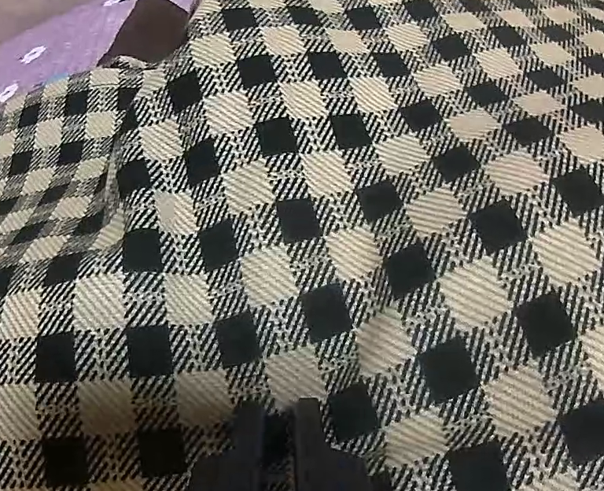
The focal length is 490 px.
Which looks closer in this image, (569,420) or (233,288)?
(569,420)

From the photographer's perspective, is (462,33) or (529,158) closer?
(529,158)

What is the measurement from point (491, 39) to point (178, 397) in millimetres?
173

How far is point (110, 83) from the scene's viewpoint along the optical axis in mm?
215

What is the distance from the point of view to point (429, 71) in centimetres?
16.5

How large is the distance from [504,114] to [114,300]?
0.435 ft

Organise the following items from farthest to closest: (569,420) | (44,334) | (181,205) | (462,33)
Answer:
(462,33) > (181,205) > (44,334) > (569,420)

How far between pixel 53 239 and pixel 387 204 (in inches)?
4.32

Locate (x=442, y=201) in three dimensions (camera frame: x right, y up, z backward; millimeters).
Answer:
(38, 12, -128)

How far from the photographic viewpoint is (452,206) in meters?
0.126

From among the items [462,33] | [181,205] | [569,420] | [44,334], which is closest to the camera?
[569,420]

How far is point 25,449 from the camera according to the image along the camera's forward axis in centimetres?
10.5

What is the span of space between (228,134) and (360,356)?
8.1 cm

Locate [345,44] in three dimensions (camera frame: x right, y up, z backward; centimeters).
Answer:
(1.7, 7.7, -17.3)

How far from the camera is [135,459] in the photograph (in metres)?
0.106

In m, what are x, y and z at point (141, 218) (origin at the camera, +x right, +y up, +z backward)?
(-0.049, 0.009, -0.144)

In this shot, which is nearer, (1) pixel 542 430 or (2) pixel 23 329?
(1) pixel 542 430

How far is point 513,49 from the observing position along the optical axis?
168 mm

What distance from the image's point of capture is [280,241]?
5.20 inches

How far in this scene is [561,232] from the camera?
4.42 inches

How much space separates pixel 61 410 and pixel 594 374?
0.133 meters

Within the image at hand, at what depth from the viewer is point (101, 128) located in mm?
203

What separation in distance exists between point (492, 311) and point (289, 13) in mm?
138
